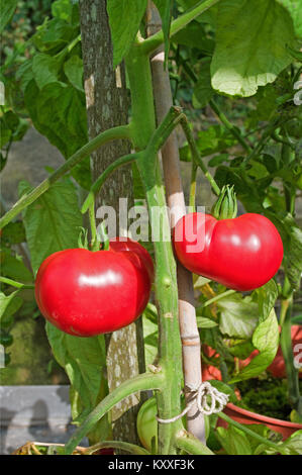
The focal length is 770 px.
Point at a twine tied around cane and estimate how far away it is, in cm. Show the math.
Location: (202, 401)
Edge pixels: (157, 419), (227, 394)
Size in pixels = √((227 - 157)² + (419 - 394)²) = 74 px
Real size ≈ 6.2 cm
Depth = focal length × real size / size in pixels = 770 × 6.2 / 74 = 64.5 cm
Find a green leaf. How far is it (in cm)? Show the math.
Location: (82, 371)
Edge pixels: (47, 321), (103, 439)
Size in pixels = √((103 - 47)² + (439 - 321)²) = 131 px
Real size ≈ 12.3 cm
Depth = focal length × real size / size in pixels = 770 × 12.3 / 131 = 72.3 cm
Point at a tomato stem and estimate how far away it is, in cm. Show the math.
Location: (111, 401)
Edge pixels: (65, 446), (161, 372)
Size in pixels = √((161 - 65)² + (446 - 372)²) = 121 px
Real size ≈ 9.2 cm
Depth = focal length × real size / size in pixels = 770 × 9.2 / 121 = 58.5 cm
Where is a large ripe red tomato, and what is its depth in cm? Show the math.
Location: (94, 288)
Edge pixels: (36, 301), (152, 274)
Size in pixels = √((152 - 36)² + (301 - 274)²) = 119 px
Real size ≈ 9.1 cm
Depth = focal length × real size / size in pixels = 770 × 9.1 / 119 = 58.9 cm
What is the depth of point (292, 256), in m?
0.759
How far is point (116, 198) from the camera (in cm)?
74.3
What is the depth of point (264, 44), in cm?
60.2
